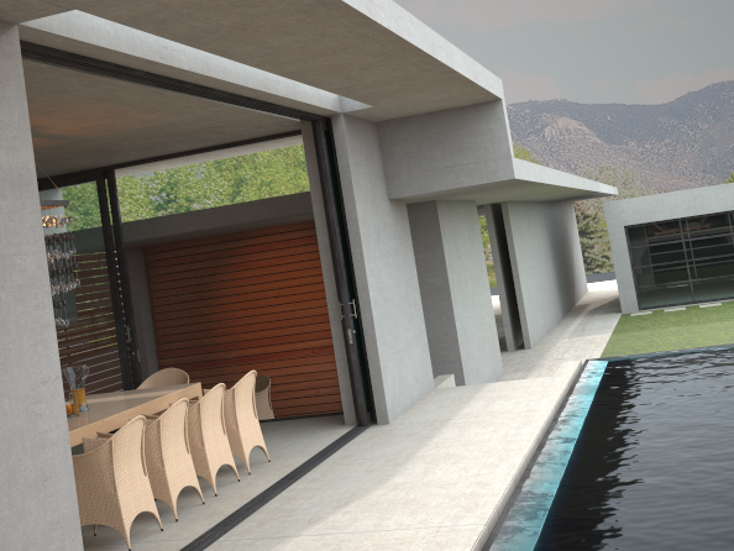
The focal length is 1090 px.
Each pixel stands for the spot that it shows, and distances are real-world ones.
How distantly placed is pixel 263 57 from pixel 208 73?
1.97 ft

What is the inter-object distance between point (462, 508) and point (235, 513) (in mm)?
1744

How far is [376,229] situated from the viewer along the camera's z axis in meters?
12.1

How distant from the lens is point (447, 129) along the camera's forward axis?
12602 millimetres

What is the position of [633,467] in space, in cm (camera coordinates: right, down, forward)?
(189, 135, 813)

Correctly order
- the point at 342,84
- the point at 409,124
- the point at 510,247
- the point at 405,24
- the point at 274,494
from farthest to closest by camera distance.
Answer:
the point at 510,247 → the point at 409,124 → the point at 342,84 → the point at 274,494 → the point at 405,24

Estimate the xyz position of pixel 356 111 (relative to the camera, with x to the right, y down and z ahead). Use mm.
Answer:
(-111, -1744, 11540)

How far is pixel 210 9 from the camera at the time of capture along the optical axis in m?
5.98

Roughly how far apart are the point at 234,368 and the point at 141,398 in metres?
6.91

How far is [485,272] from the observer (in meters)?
18.5

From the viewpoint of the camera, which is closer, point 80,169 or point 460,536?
point 460,536

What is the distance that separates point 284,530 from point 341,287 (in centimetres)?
407

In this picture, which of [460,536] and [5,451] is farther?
[460,536]

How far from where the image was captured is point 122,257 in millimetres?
13139

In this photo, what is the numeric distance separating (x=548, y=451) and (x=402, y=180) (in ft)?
15.0

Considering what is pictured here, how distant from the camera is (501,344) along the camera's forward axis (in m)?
24.2

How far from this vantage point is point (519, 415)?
1091 cm

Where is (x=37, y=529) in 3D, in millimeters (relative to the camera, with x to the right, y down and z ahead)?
(-1580, 1210, 5311)

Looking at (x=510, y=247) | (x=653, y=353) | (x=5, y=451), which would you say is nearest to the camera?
(x=5, y=451)

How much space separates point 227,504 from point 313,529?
1.24 m

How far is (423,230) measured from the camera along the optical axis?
1556cm

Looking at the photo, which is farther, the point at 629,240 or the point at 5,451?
the point at 629,240

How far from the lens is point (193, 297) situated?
16909 mm
